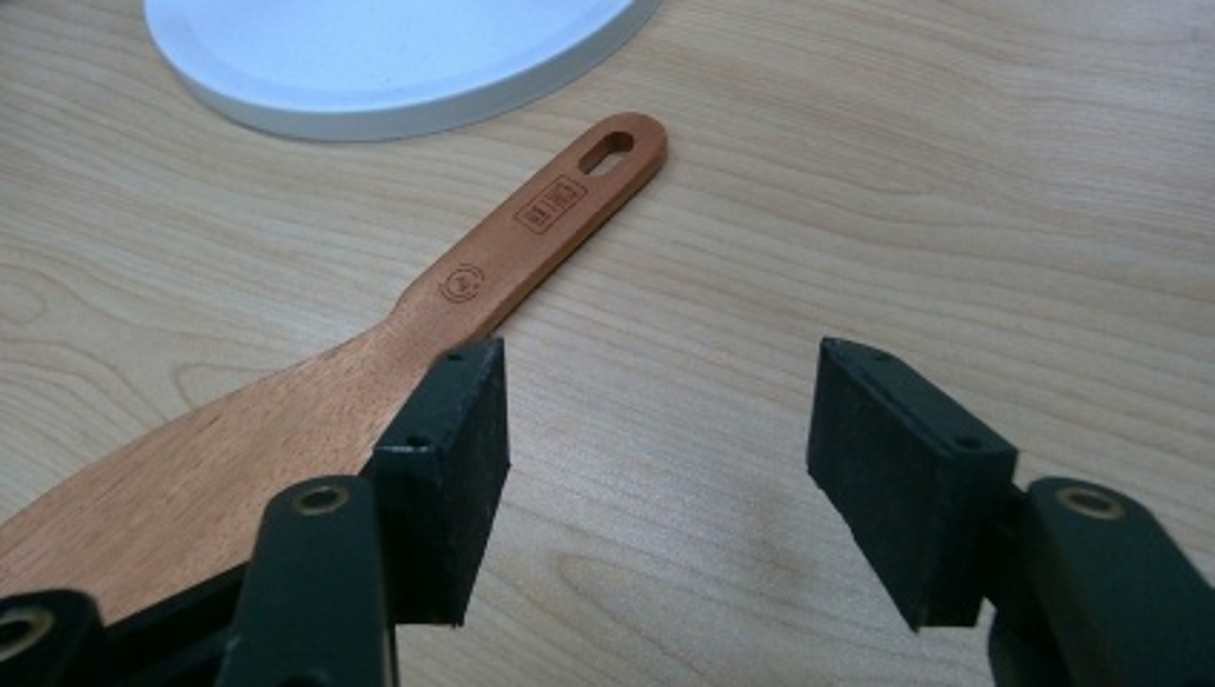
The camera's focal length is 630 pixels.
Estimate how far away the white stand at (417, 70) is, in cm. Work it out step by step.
Actual span: about 14.2 cm
Edge pixels: (176, 70), (588, 70)
Span in the image = 588 - 176 = 412 px
Distance from the camera = focal length * actual span / span in the image = 630 * 14.2 / 412 = 21.7 cm
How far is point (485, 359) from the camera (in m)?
0.09
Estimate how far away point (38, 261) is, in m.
0.19
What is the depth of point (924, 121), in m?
0.19
